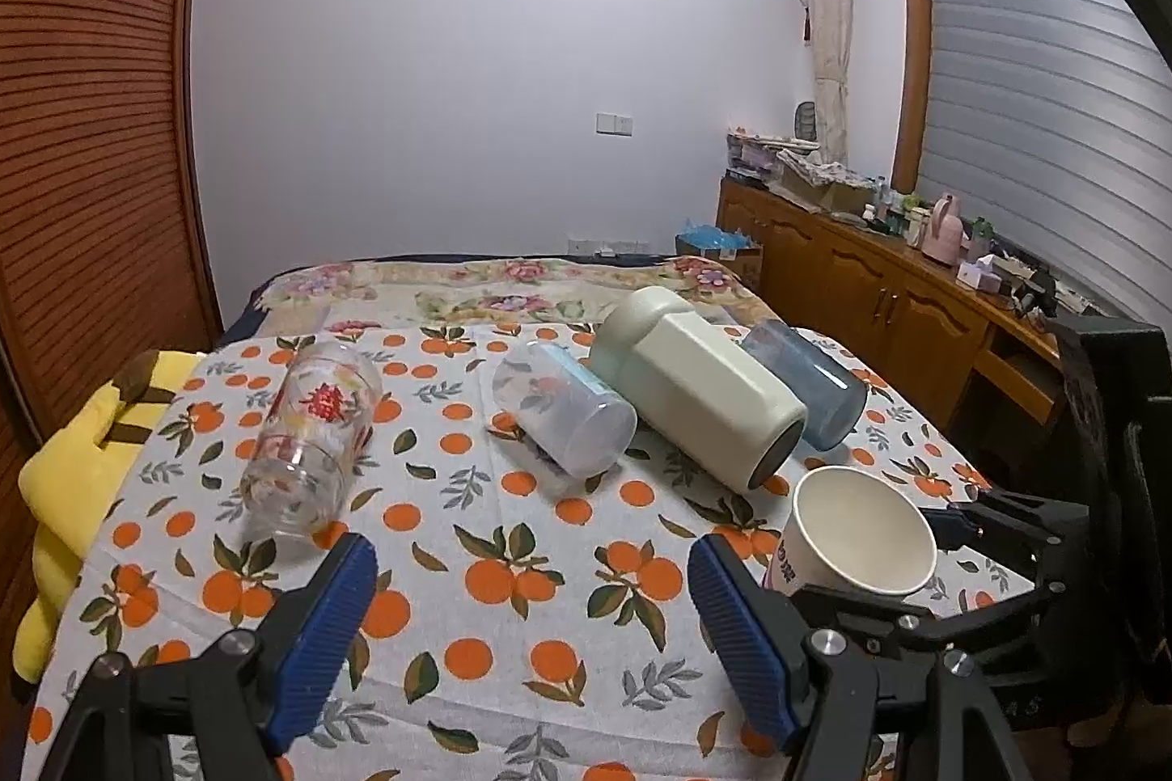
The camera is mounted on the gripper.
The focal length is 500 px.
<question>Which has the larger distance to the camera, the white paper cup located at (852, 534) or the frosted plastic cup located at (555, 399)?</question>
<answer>The frosted plastic cup</answer>
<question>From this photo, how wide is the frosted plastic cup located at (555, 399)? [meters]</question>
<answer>0.052 m</answer>
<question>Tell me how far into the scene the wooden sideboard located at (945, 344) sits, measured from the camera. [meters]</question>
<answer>1.094 m</answer>
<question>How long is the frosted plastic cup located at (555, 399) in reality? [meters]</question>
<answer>0.094 m</answer>
